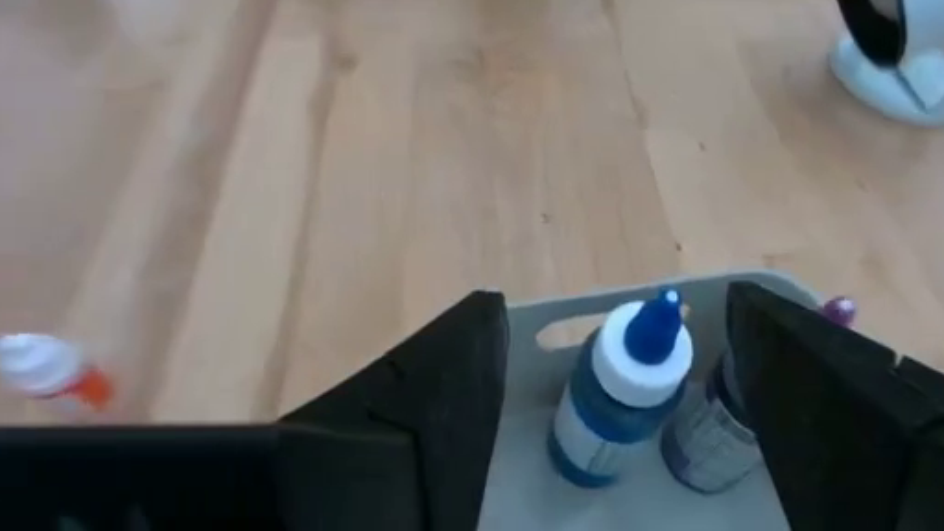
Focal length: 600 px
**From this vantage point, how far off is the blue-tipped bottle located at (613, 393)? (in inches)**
Around 6.8 inches.

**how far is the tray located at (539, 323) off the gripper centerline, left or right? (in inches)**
0.7 inches to the left.

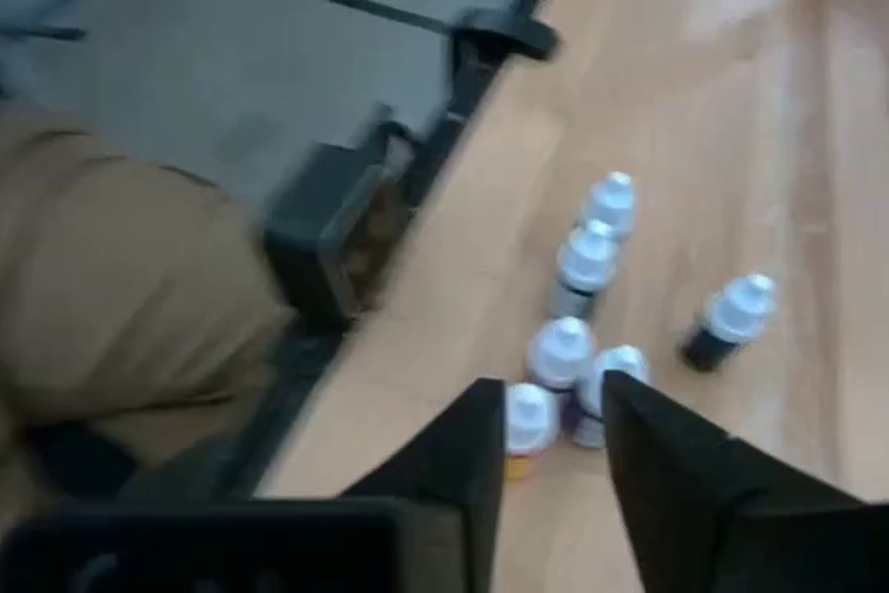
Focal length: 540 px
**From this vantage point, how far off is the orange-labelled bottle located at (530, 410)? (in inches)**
Around 5.6 inches.

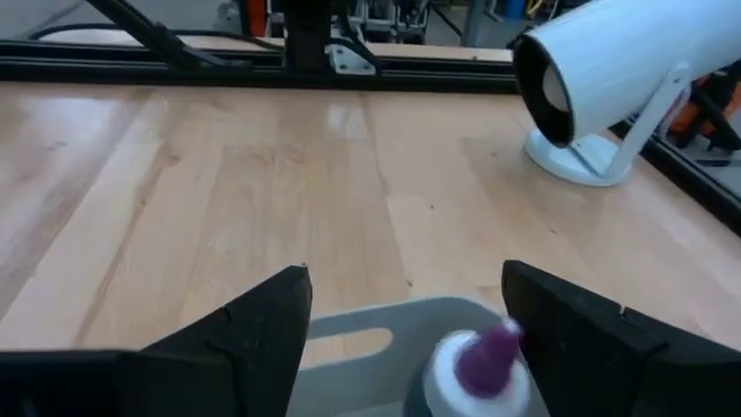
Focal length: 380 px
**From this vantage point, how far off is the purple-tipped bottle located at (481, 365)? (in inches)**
Around 3.8 inches.

